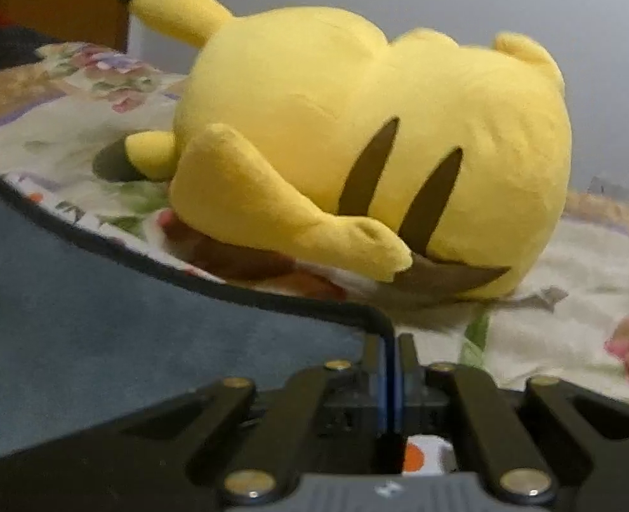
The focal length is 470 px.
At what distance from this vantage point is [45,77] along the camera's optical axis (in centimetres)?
66.5

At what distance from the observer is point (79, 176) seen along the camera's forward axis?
0.509 meters

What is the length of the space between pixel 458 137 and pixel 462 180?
0.111ft

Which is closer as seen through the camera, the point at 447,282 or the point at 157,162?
the point at 447,282

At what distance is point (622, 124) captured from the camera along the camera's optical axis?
1.149 metres

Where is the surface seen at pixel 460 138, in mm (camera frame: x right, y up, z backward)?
(111, 91, -341)

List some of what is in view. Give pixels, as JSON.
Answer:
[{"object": "towel", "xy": [101, 314]}]

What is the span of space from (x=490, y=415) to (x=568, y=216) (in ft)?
1.999

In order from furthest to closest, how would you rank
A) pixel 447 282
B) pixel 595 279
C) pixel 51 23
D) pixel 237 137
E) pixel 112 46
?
pixel 112 46 > pixel 51 23 > pixel 595 279 > pixel 447 282 > pixel 237 137

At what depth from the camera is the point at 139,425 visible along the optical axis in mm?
75

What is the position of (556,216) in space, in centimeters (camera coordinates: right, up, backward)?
(20.1, 3.2, -35.6)

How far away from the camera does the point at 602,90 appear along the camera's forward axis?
1.136 metres

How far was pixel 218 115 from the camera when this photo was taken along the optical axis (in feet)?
1.270

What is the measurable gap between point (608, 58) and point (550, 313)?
1100mm

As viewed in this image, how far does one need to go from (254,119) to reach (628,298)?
0.454 meters

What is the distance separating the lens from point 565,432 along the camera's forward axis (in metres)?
0.064

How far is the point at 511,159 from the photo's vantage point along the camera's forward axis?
12.91 inches

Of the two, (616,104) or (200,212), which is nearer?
(200,212)
